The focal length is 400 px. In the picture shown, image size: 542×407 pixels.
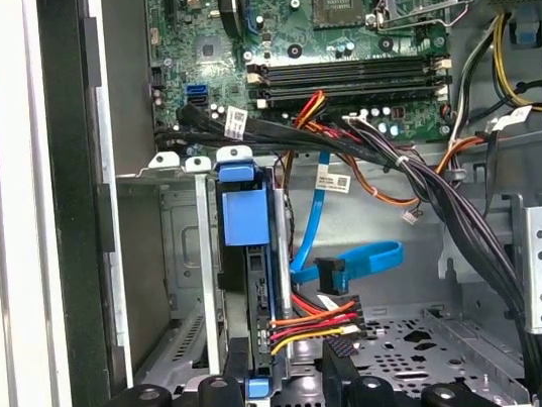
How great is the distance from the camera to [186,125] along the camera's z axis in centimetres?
29.7

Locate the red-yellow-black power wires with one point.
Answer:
[315,319]

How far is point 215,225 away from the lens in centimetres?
20.1

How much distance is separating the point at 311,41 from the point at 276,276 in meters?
0.213

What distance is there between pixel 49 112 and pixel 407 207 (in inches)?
11.06

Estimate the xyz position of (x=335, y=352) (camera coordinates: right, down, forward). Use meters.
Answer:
(0.023, 0.052, 0.140)

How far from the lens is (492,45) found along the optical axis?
0.329 metres

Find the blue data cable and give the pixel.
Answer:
[359,260]

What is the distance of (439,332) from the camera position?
0.305 metres

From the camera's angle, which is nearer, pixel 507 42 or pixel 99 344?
pixel 99 344

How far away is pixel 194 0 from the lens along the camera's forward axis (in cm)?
31.6

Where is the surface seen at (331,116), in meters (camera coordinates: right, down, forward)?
(0.044, -0.063, 0.294)

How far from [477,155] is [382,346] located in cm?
15.5

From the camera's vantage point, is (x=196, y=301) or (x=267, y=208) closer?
(x=267, y=208)

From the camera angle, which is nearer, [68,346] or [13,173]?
[68,346]

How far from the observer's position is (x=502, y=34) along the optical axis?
310 millimetres

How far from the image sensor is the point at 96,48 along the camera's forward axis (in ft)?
0.593

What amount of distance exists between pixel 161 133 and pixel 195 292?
0.140 metres

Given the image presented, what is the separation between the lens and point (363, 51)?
330mm
